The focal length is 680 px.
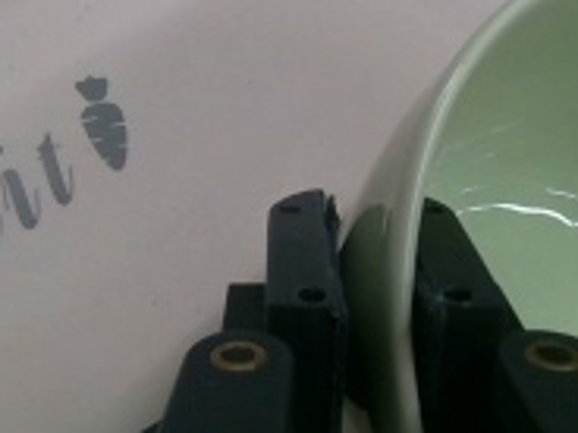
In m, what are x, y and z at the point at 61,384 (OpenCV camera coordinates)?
(-0.041, 0.030, 0.122)

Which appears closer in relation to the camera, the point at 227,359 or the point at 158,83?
the point at 227,359

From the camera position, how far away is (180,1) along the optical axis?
15.1 cm

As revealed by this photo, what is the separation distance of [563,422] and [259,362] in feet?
0.097

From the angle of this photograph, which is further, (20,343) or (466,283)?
(20,343)

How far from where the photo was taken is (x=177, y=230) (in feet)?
0.451

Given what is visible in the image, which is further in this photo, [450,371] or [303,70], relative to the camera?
[303,70]

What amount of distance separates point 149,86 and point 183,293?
44 millimetres

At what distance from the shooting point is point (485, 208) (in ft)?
0.520

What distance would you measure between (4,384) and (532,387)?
9.1 cm

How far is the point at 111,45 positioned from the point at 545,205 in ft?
0.344

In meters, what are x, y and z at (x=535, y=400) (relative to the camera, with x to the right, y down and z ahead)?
(0.023, 0.017, 0.064)

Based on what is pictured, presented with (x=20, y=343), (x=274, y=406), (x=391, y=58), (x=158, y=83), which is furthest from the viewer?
(x=391, y=58)

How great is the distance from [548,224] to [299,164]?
2.41 inches

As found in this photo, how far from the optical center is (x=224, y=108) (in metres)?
0.148

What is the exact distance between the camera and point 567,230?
0.532ft

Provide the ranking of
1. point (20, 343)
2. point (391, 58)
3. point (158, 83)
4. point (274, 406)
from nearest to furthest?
1. point (274, 406)
2. point (20, 343)
3. point (158, 83)
4. point (391, 58)

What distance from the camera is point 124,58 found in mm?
143

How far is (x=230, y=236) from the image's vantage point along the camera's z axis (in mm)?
141

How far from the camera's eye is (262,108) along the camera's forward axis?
152 millimetres

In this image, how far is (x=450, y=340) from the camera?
0.076 metres

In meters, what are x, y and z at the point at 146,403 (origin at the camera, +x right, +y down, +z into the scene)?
(-0.027, 0.035, 0.127)

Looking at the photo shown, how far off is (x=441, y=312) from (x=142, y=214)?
0.076 m
